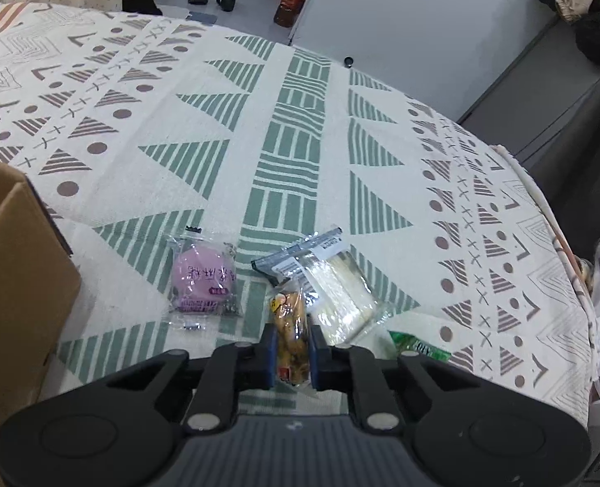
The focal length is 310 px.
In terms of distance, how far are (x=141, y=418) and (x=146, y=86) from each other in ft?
0.97

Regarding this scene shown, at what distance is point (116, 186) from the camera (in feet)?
0.61

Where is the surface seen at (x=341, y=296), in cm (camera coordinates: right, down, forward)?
(2.5, 3.2, 18.5)

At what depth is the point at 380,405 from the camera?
63 millimetres

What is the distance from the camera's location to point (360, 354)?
0.09 meters

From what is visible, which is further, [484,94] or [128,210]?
[484,94]

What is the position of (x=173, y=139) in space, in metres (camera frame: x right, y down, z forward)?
(-0.103, -0.087, 0.226)

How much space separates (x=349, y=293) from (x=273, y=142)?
6.00 inches

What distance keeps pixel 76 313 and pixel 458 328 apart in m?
0.29

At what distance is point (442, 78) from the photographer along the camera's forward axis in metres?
1.16

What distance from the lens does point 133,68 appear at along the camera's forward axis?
0.26 m

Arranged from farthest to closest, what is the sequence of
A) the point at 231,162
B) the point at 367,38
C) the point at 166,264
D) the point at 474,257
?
the point at 367,38 → the point at 474,257 → the point at 231,162 → the point at 166,264

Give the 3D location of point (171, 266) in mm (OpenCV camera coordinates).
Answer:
(-78, 13, 176)

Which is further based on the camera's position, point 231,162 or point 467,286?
point 467,286

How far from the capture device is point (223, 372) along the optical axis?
7.9 cm

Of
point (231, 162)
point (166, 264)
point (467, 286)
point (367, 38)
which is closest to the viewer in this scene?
point (166, 264)

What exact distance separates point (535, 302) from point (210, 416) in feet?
1.31

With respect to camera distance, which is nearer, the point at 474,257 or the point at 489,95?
the point at 474,257

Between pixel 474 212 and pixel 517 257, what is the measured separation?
0.09 meters

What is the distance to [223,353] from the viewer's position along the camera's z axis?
0.09 metres

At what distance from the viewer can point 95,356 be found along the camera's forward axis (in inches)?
5.22

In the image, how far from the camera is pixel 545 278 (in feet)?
1.05

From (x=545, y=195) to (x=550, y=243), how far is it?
0.17 metres
